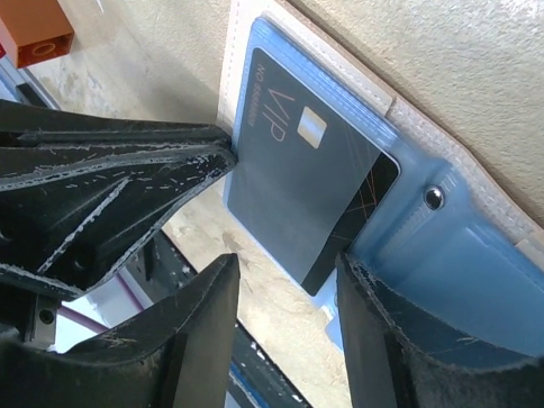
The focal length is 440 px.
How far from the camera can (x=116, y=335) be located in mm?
80

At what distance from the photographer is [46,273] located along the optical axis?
0.523 feet

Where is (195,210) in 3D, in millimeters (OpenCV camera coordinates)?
(-43, 4, 248)

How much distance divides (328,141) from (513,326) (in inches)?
2.61

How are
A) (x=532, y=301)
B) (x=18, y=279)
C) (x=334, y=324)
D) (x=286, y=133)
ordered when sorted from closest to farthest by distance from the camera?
(x=532, y=301), (x=286, y=133), (x=18, y=279), (x=334, y=324)

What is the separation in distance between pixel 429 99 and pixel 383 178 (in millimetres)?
22

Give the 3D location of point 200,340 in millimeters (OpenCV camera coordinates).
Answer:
(-14, 26, 85)

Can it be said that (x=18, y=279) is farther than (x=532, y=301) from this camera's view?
Yes

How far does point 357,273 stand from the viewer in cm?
11.8

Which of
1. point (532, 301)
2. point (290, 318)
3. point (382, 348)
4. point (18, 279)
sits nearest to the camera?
point (382, 348)

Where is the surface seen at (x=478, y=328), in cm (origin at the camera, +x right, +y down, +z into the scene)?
(5.4, 3.3, 11.3)

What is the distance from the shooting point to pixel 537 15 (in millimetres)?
77

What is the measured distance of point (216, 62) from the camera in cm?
16.2

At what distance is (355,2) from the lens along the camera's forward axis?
10.5 cm

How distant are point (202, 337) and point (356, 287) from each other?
1.58 inches

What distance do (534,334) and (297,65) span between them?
3.49 inches

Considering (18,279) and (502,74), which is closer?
(502,74)

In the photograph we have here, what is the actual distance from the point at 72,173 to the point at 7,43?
0.520 ft

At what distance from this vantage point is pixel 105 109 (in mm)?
279

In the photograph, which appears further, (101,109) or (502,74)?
(101,109)

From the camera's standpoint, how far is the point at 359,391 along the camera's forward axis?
9.6 centimetres

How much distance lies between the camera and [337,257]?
0.457 feet

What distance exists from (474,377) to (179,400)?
0.046 m
